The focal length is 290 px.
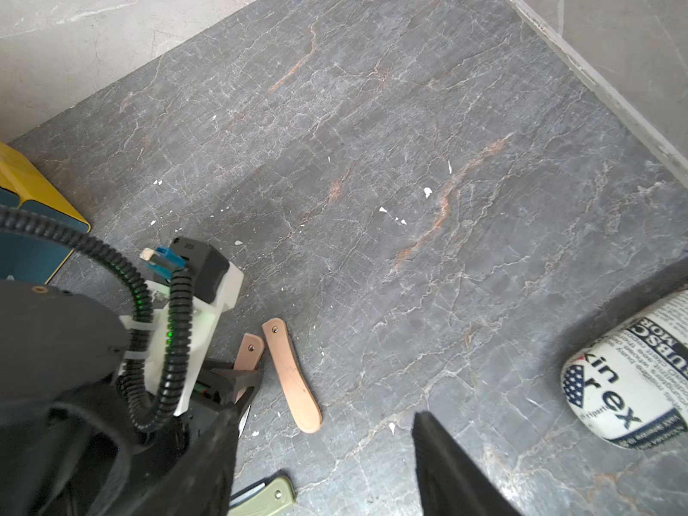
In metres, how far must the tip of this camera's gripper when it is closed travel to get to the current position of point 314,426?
0.178

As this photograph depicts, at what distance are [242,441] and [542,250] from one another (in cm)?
31.5

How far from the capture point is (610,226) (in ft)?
0.871

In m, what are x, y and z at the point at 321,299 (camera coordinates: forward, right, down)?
(0.285, -0.023, 0.038)

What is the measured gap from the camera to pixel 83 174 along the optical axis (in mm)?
384

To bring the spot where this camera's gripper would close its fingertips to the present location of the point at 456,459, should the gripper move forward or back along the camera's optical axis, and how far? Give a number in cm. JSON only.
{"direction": "back", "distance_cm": 2.9}

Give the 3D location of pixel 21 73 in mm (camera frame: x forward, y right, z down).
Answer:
(389, -463, -248)

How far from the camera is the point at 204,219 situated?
0.331 metres

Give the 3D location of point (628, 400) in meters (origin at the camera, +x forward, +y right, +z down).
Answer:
(0.201, 0.187, 0.088)

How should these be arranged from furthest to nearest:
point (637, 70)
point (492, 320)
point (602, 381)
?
point (637, 70) → point (492, 320) → point (602, 381)

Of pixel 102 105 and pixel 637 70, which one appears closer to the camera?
pixel 637 70

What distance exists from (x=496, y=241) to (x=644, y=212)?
0.399 ft

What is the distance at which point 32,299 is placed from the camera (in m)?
0.094

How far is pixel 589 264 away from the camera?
25.9cm

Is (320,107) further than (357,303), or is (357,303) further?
(320,107)

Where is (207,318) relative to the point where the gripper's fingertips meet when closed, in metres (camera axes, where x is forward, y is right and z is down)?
(0.074, -0.077, -0.017)

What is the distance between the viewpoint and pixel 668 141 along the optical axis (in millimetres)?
281

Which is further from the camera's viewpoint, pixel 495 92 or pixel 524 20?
pixel 524 20

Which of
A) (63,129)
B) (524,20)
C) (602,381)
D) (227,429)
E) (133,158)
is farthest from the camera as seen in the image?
(63,129)

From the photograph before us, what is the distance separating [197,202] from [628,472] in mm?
448

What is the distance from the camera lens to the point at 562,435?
0.750ft

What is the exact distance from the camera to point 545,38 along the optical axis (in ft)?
1.094

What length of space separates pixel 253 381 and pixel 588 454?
0.861 ft

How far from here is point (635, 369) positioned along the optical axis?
20.6 centimetres

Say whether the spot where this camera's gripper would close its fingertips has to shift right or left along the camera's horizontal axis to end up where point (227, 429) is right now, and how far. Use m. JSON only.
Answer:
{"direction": "left", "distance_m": 0.030}

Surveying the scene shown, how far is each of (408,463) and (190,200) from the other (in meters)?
0.343

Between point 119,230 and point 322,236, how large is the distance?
0.262 meters
